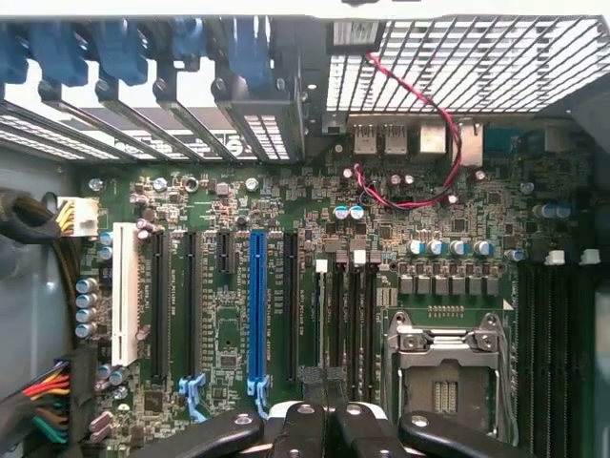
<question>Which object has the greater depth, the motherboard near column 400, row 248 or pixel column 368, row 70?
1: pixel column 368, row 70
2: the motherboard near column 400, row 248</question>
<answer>2: the motherboard near column 400, row 248</answer>
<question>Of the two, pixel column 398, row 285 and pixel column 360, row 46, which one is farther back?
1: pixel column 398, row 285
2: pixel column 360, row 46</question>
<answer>1: pixel column 398, row 285</answer>
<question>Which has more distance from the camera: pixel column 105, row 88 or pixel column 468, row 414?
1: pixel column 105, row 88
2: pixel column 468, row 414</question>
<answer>2: pixel column 468, row 414</answer>
